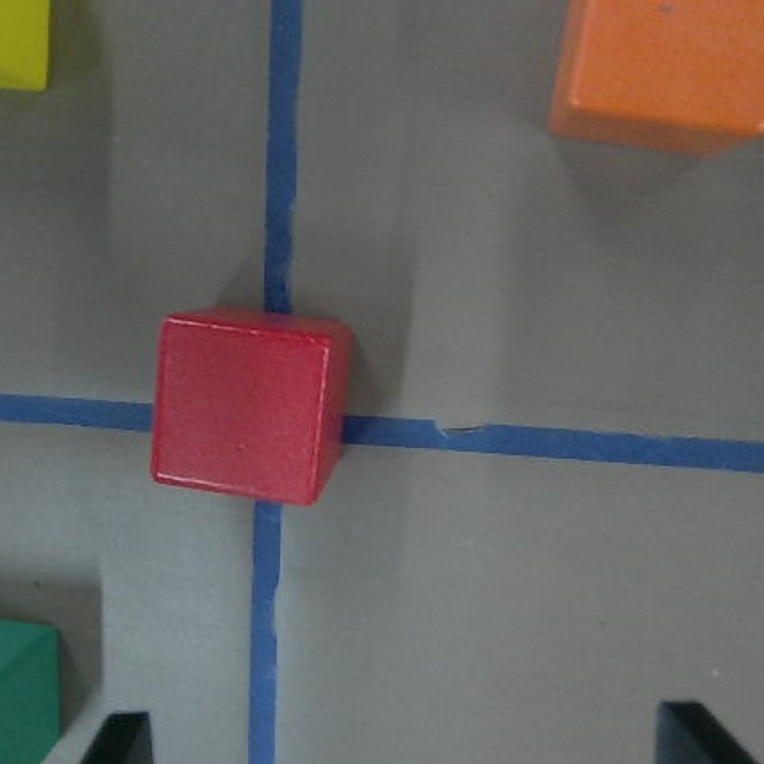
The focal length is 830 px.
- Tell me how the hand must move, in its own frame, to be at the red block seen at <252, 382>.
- left: 3.6 cm, up: 6.2 cm and forward: 7.9 cm
